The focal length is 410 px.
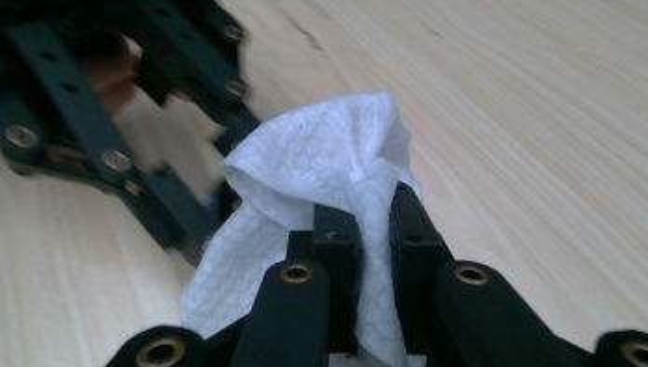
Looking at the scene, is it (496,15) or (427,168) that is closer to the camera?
(427,168)

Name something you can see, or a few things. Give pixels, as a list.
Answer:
- white wipe (317, 153)

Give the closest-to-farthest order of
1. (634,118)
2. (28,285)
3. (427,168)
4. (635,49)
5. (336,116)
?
(336,116) → (28,285) → (427,168) → (634,118) → (635,49)

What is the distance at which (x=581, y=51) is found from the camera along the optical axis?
277 mm

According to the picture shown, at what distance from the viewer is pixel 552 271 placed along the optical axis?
0.183m

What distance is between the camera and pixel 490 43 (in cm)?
28.1

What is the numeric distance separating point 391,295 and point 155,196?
8.0 centimetres

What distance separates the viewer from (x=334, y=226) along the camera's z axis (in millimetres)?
79

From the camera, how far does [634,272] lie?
182mm

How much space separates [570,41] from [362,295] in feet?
0.951

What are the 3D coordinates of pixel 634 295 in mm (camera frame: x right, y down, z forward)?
(135, 48, 176)

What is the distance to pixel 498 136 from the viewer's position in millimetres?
230

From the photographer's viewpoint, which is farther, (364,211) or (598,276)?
(598,276)

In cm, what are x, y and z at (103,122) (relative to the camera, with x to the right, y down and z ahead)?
(-6.5, -1.8, 11.9)

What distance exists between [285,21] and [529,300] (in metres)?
0.239

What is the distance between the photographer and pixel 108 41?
159mm

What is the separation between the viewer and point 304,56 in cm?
27.1
